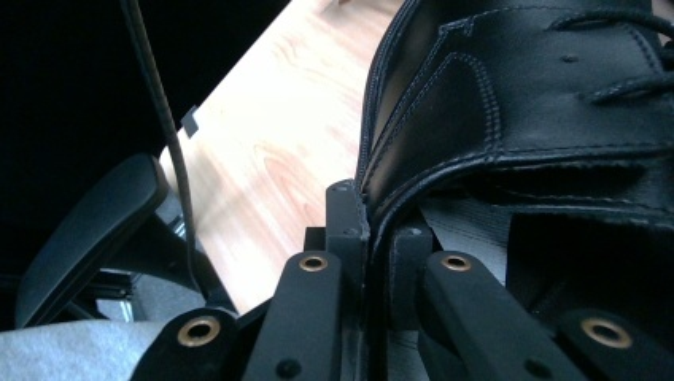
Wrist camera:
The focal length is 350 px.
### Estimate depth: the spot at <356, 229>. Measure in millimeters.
83 millimeters

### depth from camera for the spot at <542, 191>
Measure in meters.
0.077 meters

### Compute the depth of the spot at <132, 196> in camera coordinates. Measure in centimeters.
38.7 centimeters

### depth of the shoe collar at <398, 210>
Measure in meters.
0.081 meters

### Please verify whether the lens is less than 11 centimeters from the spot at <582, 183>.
yes

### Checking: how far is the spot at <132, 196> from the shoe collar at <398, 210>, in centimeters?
39.1 centimeters

